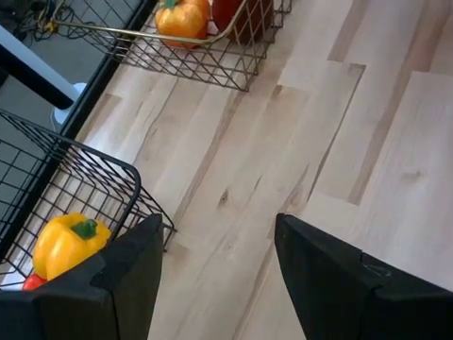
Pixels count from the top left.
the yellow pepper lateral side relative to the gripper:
left
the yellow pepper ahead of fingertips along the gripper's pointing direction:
18.9 cm
